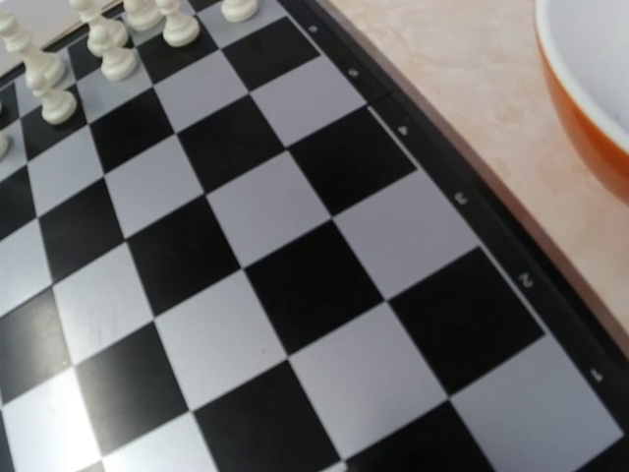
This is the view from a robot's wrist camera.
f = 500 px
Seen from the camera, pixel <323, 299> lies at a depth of 14.2 centimeters.
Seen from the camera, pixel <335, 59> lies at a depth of 18.4 centimeters.
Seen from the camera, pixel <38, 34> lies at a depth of 25.4 centimeters.
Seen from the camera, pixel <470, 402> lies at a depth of 12.2 centimeters.
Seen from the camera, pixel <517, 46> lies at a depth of 19.1 centimeters.
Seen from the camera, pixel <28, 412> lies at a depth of 14.4 centimeters.
